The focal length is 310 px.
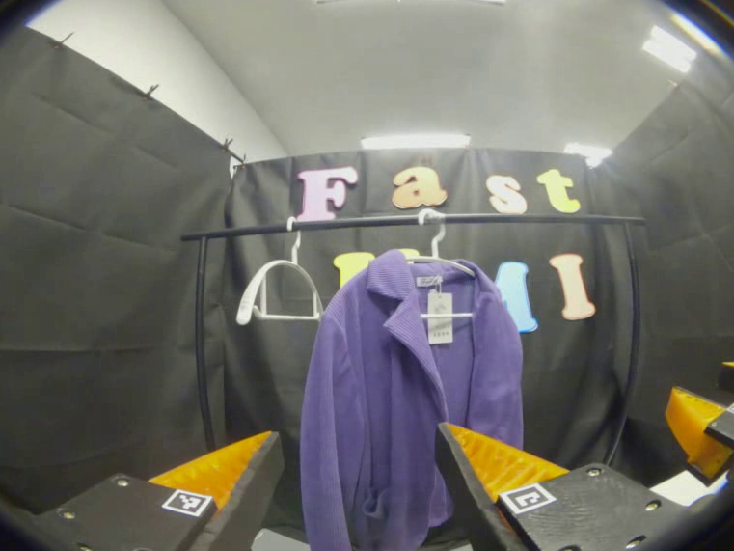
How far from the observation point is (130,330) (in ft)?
2.80

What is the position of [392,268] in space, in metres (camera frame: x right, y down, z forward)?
(0.037, -0.011, 0.448)

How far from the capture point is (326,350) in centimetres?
39.3

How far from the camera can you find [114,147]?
30.62 inches

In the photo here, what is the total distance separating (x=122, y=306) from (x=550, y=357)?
1657 mm

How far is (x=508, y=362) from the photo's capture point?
54.8 centimetres

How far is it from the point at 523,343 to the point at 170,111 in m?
1.95

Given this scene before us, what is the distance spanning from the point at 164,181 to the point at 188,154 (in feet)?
0.81

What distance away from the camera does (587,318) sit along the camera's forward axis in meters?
1.08

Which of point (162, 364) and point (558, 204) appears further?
point (558, 204)

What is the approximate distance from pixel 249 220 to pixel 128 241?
634mm

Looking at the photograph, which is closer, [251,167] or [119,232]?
[119,232]

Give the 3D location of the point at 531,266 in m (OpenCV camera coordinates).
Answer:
(0.699, -0.042, 1.174)

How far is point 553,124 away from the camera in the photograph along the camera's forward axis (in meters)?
2.17

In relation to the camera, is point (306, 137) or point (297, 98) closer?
point (297, 98)

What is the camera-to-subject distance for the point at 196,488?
76 mm

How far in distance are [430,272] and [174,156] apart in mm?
1285

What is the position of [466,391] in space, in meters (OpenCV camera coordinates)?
(0.204, 0.264, 0.562)

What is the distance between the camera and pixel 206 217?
132.4 centimetres

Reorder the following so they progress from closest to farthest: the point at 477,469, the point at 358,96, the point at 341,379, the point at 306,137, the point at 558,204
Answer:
the point at 477,469
the point at 341,379
the point at 558,204
the point at 358,96
the point at 306,137

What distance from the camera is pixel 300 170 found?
1.51 metres

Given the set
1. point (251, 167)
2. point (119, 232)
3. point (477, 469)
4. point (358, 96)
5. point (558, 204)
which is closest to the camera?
point (477, 469)

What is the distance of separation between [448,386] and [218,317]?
1.09 m
